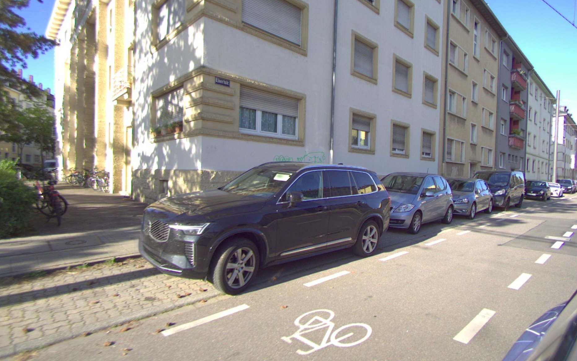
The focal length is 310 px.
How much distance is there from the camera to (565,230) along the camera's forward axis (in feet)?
28.6

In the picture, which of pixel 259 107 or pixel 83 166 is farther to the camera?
pixel 83 166

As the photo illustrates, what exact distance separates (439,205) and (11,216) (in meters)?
10.3

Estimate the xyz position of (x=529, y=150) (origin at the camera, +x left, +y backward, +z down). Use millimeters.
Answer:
(-29197, -37270, -3443)

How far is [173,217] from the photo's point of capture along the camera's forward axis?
383cm

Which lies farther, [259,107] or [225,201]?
[259,107]

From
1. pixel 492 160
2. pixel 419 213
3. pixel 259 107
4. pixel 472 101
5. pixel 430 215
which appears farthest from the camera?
pixel 492 160

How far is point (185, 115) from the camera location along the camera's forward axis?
29.5ft

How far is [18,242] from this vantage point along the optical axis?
534 centimetres

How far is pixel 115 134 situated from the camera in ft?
50.0

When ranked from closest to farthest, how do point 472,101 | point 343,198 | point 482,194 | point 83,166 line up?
point 343,198, point 482,194, point 83,166, point 472,101

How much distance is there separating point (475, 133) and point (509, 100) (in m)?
9.44

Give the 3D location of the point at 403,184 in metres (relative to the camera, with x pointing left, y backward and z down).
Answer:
(-3.42, -9.11, 0.10)

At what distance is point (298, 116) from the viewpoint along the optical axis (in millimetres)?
11044

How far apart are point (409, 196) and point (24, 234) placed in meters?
8.86

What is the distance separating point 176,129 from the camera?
950cm

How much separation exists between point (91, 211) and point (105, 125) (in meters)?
11.2

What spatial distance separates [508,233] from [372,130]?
718 cm

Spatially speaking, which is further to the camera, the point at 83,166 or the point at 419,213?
the point at 83,166

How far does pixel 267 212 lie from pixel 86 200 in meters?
10.3

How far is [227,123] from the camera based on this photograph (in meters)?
8.94

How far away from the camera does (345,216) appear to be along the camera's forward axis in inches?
212

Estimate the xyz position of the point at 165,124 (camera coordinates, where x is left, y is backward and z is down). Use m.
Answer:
(3.98, -9.97, -1.74)
